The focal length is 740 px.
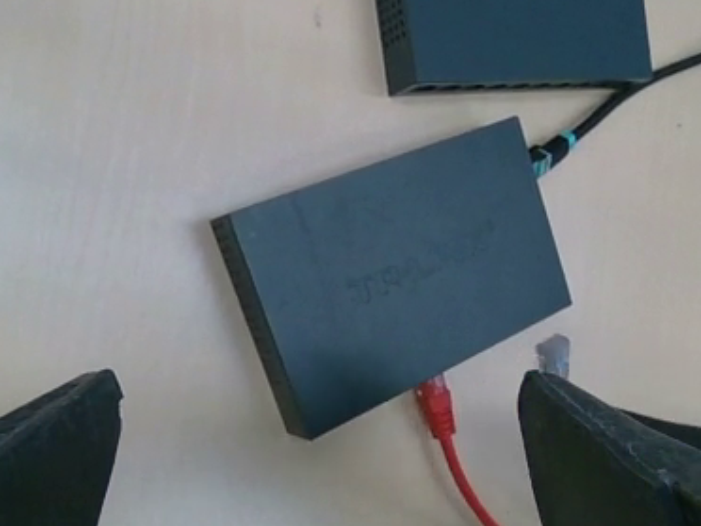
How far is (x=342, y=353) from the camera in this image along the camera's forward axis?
305 millimetres

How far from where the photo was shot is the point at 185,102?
11.99 inches

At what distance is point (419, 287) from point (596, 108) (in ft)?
0.544

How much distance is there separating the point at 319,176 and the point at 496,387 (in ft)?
0.460

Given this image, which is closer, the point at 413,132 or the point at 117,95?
the point at 117,95

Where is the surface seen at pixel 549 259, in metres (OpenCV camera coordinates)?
(0.096, -0.001, 0.357)

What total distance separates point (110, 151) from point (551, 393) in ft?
0.707

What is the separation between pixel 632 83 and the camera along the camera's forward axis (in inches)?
15.62

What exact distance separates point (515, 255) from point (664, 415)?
161mm

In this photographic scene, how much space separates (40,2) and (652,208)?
13.09 inches

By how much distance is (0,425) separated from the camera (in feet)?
0.366

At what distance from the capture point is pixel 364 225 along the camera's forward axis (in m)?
0.312

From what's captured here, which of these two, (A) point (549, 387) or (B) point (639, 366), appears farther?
(B) point (639, 366)

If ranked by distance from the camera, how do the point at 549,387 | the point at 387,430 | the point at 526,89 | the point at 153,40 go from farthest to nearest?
the point at 526,89 → the point at 387,430 → the point at 153,40 → the point at 549,387

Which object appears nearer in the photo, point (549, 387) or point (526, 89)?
point (549, 387)

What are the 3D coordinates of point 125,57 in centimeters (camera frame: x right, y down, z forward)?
(-8.9, -8.0, 29.4)

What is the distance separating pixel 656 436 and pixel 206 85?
25.0cm

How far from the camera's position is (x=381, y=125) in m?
0.347

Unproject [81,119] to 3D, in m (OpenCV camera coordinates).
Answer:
(-0.103, -0.055, 0.286)

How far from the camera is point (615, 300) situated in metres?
0.412

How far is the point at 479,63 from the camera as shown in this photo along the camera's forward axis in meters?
0.343

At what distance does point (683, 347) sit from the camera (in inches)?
17.13

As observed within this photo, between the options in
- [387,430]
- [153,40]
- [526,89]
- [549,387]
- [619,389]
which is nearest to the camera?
[549,387]
